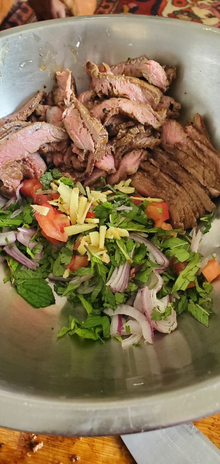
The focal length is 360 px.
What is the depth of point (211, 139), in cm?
36.5
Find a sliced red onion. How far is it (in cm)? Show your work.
Location: (136, 317)
Edges: (108, 308), (151, 332)
Size in the image = √((151 − 108)² + (332 − 308)²) = 49 px
Real size ≈ 4.2 cm
Distance from the camera = focal length × real size / size in the image = 360 × 4.2 / 49 = 30.9 cm
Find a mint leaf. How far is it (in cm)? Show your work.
Location: (36, 292)
Edges: (18, 284), (54, 301)
Size in the image = √((54 − 18)² + (301 − 284)²) = 40 px
Real size ≈ 3.6 cm
Distance from the camera = focal length × real size / size in the image = 360 × 3.6 / 40 = 32.4 cm
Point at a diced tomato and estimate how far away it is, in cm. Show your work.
Location: (53, 223)
Edges: (42, 205), (66, 241)
Size in the image = √((66 − 42)² + (241 − 205)²) = 43 px
Real size ≈ 4.0 cm
Distance from the camera = focal length × real size / size in the image = 360 × 4.0 / 43 = 33.5 cm
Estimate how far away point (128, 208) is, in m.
0.348
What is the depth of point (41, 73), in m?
0.387
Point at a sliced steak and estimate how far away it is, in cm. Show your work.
Location: (144, 71)
Edges: (102, 63), (175, 76)
Size in the image = √((175 − 102)² + (76 − 63)²) = 74 px
Real size ≈ 7.6 cm
Distance from the camera = focal length × real size / size in the image = 360 × 7.6 / 74 = 37.0 cm
